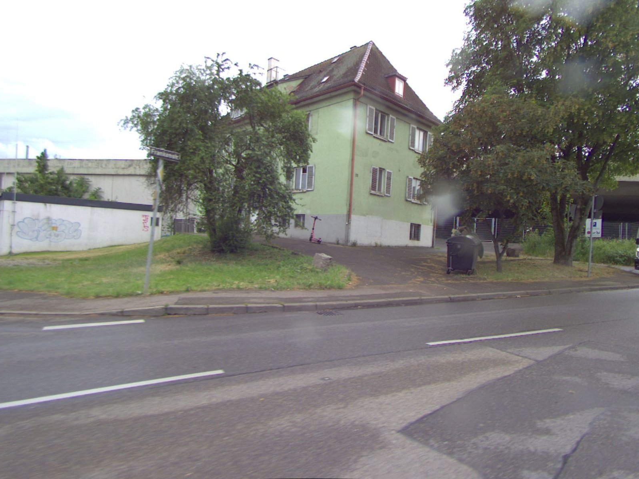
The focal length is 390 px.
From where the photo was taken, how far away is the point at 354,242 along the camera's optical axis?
1981 cm

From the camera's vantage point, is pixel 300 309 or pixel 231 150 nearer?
pixel 300 309

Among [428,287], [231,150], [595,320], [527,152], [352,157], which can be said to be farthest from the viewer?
[352,157]

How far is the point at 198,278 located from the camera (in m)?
10.2

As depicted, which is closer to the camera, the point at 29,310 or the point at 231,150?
the point at 29,310

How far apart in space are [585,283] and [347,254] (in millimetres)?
8246

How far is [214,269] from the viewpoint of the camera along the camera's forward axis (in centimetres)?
1169

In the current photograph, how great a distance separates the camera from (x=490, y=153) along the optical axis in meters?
12.4

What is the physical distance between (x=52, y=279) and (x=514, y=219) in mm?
15888

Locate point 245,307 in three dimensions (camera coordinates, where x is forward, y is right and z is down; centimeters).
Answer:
(805, -154, 134)

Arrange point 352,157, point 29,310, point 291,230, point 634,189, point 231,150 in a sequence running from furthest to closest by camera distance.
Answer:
point 634,189 > point 291,230 > point 352,157 > point 231,150 > point 29,310

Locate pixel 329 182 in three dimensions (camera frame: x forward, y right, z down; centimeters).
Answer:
(2017, 49, -280)

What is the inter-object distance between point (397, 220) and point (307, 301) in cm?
1480

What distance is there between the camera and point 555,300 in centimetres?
1041

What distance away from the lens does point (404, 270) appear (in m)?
14.1

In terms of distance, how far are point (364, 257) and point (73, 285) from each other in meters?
10.2

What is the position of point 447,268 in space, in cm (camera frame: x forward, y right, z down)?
(1496, 482, 106)

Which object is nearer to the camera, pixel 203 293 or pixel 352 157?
pixel 203 293

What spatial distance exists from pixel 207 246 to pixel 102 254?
6.39 metres

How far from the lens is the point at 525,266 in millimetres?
16948

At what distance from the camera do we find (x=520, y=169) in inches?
489

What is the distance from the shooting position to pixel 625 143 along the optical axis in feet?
58.2

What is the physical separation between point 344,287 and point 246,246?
6677mm
